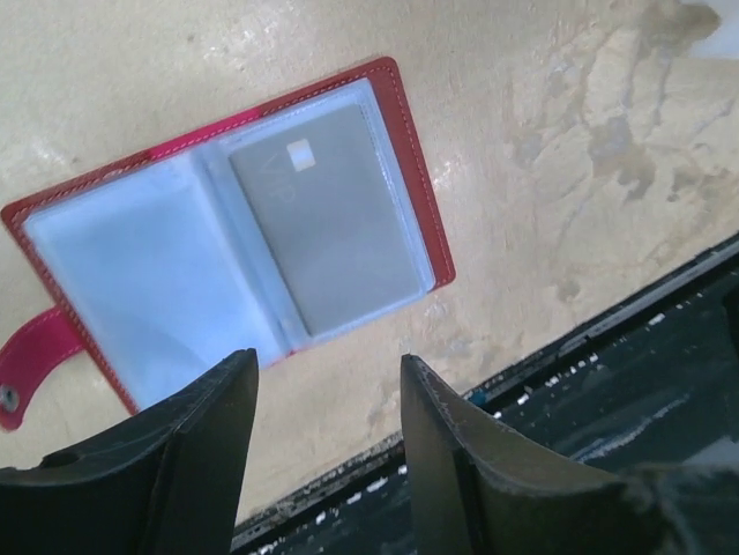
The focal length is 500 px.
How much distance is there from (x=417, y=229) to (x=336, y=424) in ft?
0.350

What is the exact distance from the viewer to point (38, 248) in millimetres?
180

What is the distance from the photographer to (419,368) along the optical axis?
0.129 m

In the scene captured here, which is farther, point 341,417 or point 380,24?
point 341,417

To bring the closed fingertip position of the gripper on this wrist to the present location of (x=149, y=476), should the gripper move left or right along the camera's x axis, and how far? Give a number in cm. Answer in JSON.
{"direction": "left", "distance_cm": 1.8}

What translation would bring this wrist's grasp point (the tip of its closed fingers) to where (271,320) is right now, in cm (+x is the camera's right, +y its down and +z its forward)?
(-2.9, -0.7, 6.3)

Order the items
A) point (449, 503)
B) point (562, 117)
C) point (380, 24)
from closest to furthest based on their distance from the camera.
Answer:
1. point (449, 503)
2. point (380, 24)
3. point (562, 117)

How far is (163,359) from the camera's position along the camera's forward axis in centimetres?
20.1

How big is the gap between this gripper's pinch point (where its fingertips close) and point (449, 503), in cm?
7.6

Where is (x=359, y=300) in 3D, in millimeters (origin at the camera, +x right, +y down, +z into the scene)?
(-4, 10, 217)

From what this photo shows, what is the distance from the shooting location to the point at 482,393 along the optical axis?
270 millimetres

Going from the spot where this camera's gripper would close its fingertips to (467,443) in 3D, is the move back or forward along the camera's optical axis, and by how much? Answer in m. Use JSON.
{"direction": "back", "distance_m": 0.066}

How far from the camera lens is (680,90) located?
0.245m

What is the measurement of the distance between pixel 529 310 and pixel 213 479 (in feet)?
0.661

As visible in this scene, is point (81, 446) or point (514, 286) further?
point (514, 286)

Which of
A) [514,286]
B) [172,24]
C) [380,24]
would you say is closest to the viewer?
[172,24]

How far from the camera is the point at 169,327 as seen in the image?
198 mm

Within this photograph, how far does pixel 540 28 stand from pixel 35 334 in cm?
24.2

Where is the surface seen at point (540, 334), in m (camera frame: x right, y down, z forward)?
(0.092, 0.031, 0.269)

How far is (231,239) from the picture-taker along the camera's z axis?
195 millimetres

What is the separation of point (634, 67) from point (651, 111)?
0.024 m

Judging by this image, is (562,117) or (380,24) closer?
(380,24)

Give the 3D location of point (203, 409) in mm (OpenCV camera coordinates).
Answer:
(-32, 26, 95)

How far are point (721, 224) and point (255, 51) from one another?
264 millimetres

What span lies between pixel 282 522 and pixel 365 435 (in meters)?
0.064

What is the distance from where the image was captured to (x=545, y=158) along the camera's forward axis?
0.235 meters

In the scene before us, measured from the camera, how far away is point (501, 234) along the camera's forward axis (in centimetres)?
24.2
